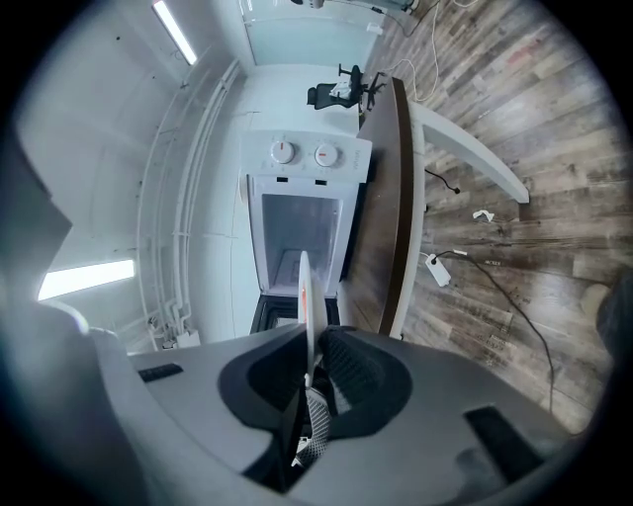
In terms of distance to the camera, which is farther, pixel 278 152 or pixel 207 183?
pixel 207 183

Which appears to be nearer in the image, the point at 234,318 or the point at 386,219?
the point at 386,219

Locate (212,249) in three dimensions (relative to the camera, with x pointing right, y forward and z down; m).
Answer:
(-1.760, 2.188, 0.007)

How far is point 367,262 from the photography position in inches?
10.88

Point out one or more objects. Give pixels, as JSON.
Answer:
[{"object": "plate", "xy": [305, 288]}]

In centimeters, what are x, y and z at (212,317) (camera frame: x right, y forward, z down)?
(-193.0, 225.4, 126.0)

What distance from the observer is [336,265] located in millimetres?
385

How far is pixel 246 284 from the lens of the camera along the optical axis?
2.274 metres

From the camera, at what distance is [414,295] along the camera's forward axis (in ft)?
3.281

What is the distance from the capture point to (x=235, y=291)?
2.267 metres

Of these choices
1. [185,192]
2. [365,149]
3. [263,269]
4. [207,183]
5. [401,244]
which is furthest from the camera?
[207,183]

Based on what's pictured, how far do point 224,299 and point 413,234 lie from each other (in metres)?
2.853

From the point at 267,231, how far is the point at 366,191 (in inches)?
9.57

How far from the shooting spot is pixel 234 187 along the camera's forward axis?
2.152 metres

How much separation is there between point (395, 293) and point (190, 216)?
2.655 m

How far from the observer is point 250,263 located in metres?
2.258

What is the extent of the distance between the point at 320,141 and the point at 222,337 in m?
3.323

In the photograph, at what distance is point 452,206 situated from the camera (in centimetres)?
70.3
